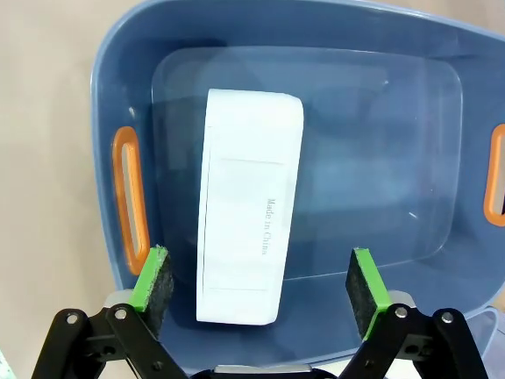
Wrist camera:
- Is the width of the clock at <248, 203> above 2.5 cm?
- Yes.
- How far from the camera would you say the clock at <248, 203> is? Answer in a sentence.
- I'd estimate 15.4 cm.
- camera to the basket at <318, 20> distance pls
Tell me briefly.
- 15.5 cm, roughly.
